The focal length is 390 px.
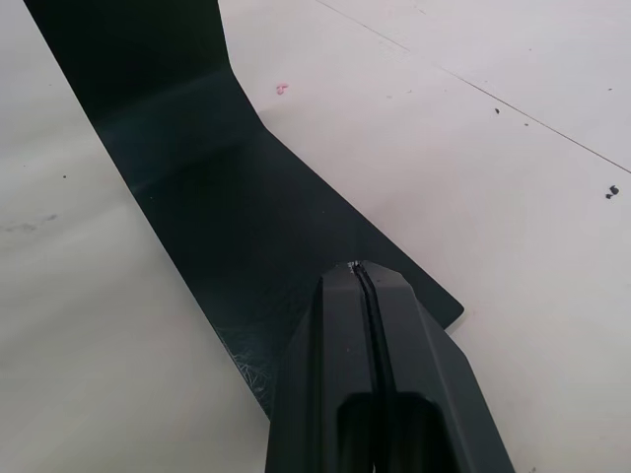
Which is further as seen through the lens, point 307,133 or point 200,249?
point 307,133

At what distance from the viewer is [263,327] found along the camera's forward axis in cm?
10.1

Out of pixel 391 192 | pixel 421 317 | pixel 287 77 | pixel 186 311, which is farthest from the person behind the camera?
pixel 287 77

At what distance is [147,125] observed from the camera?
137mm

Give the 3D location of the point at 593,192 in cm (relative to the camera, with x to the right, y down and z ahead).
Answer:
(10.9, -1.6, 14.9)

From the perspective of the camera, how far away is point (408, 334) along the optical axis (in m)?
0.06

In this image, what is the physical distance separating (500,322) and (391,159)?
0.251 feet

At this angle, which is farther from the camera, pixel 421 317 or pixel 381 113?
pixel 381 113

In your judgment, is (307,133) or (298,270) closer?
(298,270)

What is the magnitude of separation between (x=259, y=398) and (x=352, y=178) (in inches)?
3.51

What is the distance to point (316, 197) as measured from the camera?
0.14 metres

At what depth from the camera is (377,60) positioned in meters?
0.21

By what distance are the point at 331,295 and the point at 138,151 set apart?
102 mm

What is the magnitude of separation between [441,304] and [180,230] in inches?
3.31

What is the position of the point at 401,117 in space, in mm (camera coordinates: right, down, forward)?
(40, -53, 176)

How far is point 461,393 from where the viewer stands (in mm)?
60

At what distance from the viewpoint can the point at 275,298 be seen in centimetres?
10.7

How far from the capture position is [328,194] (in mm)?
137

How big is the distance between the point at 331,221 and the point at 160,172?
0.211 ft

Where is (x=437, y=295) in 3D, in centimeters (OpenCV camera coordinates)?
(3.6, 1.8, 11.5)

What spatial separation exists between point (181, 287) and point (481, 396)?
8.4 cm

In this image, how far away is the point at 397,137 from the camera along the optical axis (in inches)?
6.58

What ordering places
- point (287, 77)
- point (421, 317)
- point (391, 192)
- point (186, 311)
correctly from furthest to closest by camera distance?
1. point (287, 77)
2. point (391, 192)
3. point (186, 311)
4. point (421, 317)
